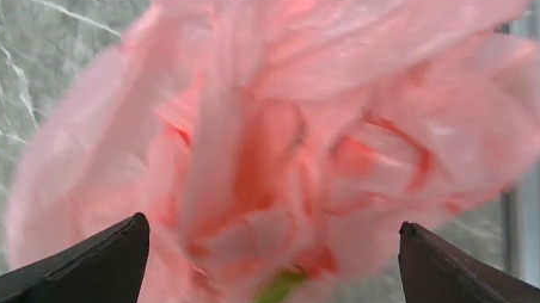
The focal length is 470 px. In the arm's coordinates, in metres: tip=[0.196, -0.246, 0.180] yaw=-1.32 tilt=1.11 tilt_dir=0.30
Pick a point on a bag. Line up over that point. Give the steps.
Bag: at (305, 113)
Going straight down, the gripper lands at: (286, 243)
Error right in the picture ≈ 0.009 m
Error up in the picture ≈ 0.048 m
Picture right, in the arm's axes = (cos(yaw), sin(yaw)) = (cos(-1.32), sin(-1.32)) = (0.248, -0.969)
Picture up, in the arm's axes = (-sin(yaw), cos(yaw)) = (0.969, 0.248)
Move = error right · picture right + error up · picture up = 0.009 · (0.248, -0.969) + 0.048 · (0.969, 0.248) = (0.049, 0.003) m
New position = tip + move = (0.196, -0.246) + (0.049, 0.003) = (0.245, -0.243) m
Distance to move = √(0.049² + 0.003²) = 0.049 m
Lined up to begin with (within 0.02 m)? 0.049 ≥ 0.02, so no
